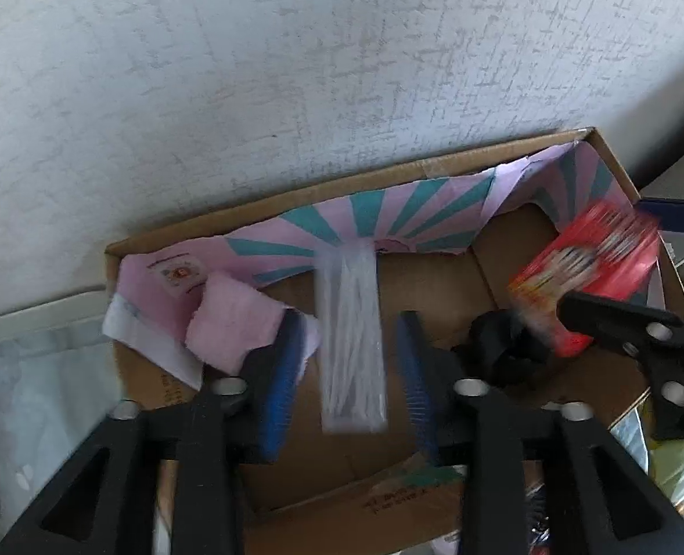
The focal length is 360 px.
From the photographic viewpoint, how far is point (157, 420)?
77mm

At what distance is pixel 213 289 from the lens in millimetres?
177

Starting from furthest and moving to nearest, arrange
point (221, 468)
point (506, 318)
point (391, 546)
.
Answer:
point (506, 318) → point (391, 546) → point (221, 468)

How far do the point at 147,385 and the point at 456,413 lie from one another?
0.480ft

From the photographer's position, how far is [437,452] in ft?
0.228

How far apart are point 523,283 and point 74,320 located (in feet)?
1.024

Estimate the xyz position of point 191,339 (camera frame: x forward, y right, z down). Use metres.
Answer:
(0.175, -0.079, 0.034)

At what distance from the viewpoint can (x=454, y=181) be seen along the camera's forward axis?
0.165m

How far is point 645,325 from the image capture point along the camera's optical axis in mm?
94

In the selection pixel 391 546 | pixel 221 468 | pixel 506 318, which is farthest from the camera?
pixel 506 318

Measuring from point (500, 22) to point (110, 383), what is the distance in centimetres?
31.8

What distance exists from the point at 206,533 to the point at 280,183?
0.506 ft

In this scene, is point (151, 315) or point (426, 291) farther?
point (426, 291)

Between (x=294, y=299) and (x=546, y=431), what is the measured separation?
0.572 ft

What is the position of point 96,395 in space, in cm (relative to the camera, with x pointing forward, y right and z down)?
(21.3, -18.5, 9.4)

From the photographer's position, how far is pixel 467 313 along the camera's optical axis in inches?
9.15

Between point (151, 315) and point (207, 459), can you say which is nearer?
point (207, 459)

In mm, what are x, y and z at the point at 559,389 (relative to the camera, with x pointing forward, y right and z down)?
(196, 142, 77)

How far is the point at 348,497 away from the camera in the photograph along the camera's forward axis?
0.187 meters

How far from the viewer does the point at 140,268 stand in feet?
0.513

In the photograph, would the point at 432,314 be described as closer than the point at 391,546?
No

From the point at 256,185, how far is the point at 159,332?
0.091 meters

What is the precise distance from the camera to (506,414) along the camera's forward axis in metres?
0.070
